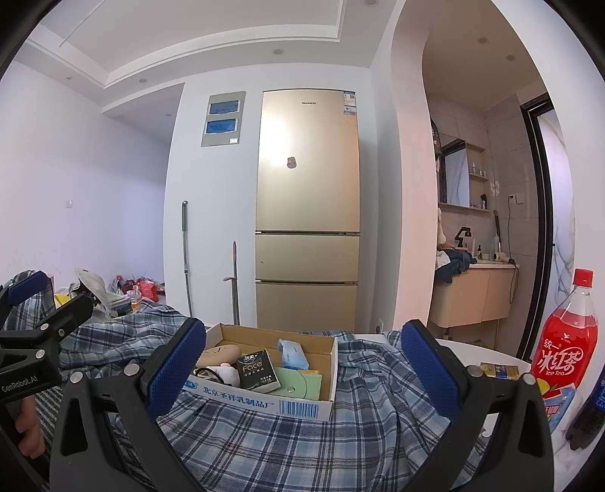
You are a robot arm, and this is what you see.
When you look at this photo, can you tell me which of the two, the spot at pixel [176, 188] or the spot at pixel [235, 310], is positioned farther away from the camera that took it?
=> The spot at pixel [176, 188]
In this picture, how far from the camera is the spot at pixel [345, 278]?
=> 3.8 feet
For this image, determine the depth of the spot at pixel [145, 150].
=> 8.6 feet
